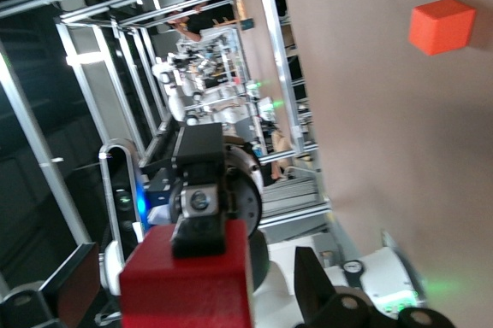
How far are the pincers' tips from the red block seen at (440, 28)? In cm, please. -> about 41.5 centimeters
